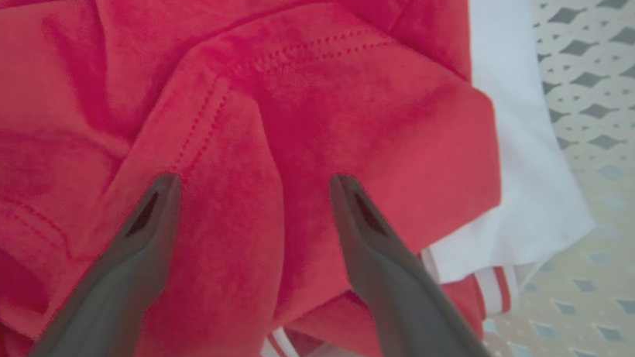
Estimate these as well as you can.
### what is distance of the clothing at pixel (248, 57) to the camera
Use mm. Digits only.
99

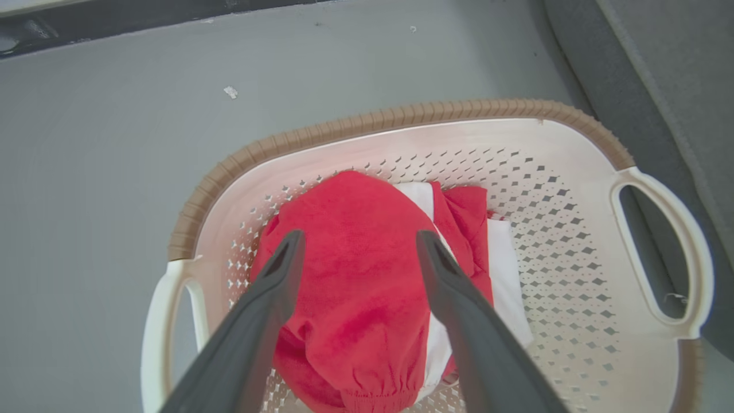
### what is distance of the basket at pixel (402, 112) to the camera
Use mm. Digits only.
164

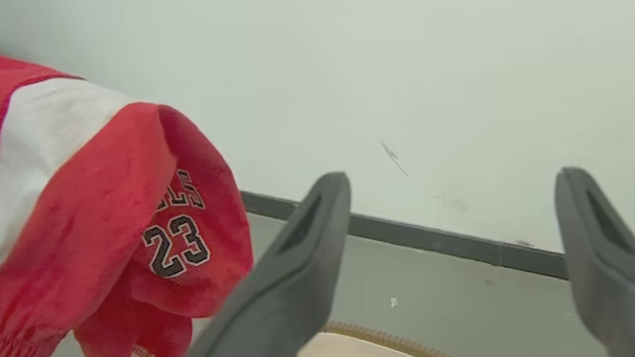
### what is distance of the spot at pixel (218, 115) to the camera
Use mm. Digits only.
881

